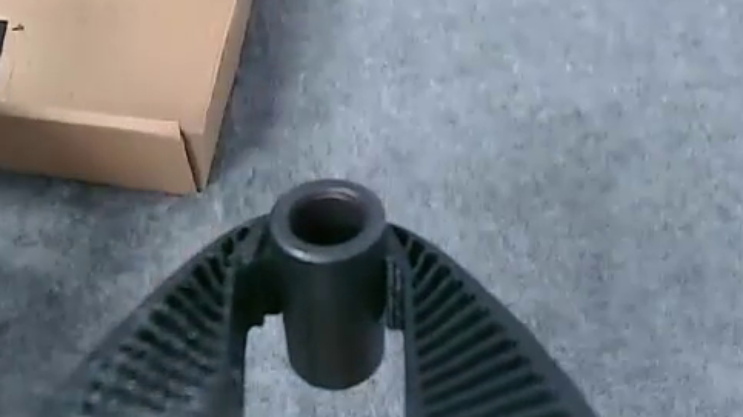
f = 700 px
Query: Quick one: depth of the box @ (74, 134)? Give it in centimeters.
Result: 29.8
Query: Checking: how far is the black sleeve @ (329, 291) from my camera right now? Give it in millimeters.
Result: 119
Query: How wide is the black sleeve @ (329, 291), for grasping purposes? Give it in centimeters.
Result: 1.9
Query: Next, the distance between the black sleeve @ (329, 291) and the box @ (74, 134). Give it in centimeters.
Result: 21.7
